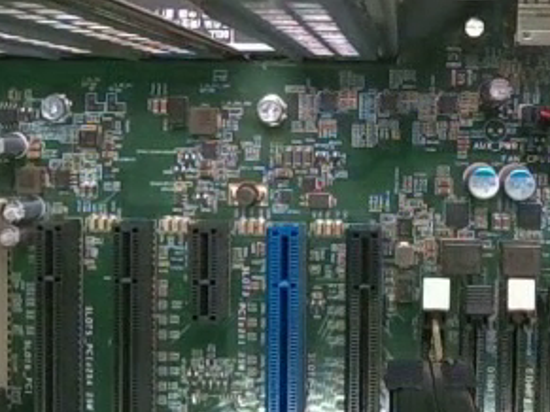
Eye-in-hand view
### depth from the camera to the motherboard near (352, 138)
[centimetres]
19.5 cm.

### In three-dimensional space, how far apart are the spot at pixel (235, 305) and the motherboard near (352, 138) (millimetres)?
55 mm.

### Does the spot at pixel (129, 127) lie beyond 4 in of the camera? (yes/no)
Yes.

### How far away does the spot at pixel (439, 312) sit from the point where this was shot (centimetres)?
19.2 cm.

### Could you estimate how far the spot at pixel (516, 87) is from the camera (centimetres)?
18.5 cm.

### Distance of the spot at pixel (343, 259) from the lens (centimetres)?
20.0 cm.

